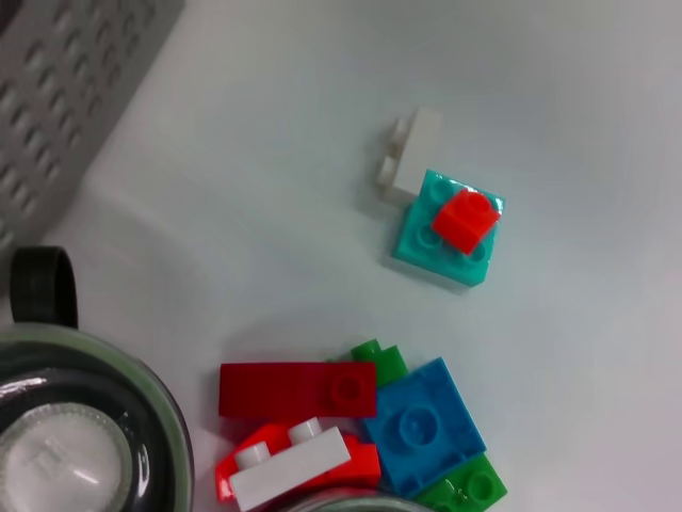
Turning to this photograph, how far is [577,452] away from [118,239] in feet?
0.55

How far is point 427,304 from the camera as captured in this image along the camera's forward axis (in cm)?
22.2

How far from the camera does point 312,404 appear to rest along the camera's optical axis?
0.19 metres

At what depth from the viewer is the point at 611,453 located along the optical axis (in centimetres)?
22.4

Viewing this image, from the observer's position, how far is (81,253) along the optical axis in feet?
0.67

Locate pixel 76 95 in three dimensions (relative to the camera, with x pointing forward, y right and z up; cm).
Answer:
(16.0, -6.3, 4.0)

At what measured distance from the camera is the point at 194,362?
204 mm

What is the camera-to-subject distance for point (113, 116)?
0.633ft

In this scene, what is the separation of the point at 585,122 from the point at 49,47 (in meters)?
0.19

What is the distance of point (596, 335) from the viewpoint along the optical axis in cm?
23.2

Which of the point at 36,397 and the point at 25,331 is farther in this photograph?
the point at 36,397

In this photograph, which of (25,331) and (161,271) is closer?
(25,331)

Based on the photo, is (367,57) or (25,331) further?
(367,57)

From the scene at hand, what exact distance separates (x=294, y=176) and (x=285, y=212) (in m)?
0.01

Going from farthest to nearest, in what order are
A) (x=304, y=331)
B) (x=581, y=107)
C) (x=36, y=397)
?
(x=581, y=107) > (x=304, y=331) > (x=36, y=397)

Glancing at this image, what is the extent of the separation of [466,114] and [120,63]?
123 millimetres

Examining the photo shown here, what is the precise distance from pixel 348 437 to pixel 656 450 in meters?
0.11

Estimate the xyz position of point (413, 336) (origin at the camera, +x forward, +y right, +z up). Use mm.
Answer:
(219, 27, -26)

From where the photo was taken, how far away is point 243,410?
19.3 cm

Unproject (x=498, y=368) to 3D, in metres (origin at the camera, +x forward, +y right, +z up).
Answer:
(0.223, 0.056, -0.037)

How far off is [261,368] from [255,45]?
0.370 feet

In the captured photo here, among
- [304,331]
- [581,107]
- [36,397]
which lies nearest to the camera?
[36,397]

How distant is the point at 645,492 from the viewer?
0.22m
